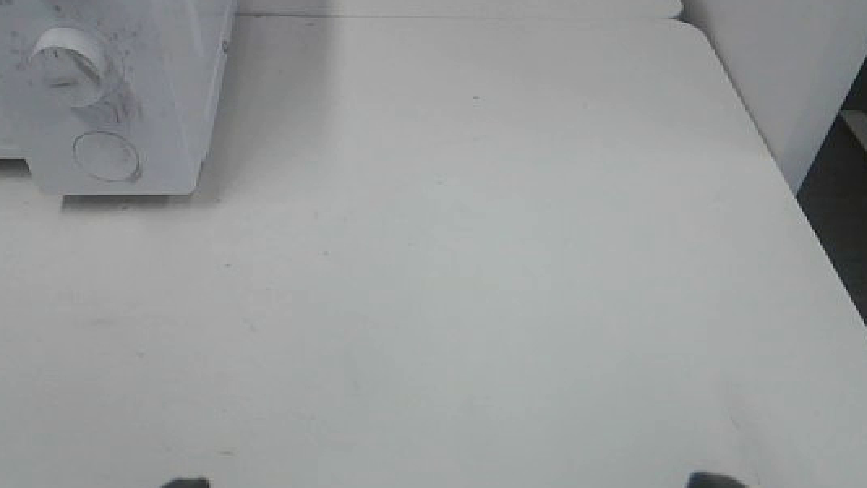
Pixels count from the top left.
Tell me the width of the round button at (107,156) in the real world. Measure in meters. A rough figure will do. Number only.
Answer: 0.04
